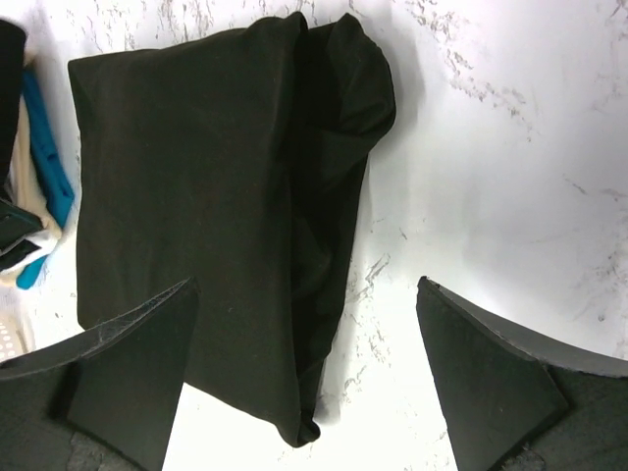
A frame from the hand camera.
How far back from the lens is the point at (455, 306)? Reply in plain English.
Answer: The camera is 11.3 centimeters from the point at (455, 306).
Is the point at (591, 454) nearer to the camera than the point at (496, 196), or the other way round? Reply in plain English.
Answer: Pretty sure it's the point at (591, 454).
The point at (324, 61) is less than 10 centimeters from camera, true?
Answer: no
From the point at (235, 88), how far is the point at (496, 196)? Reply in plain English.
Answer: Best guess: 12.7 centimeters.
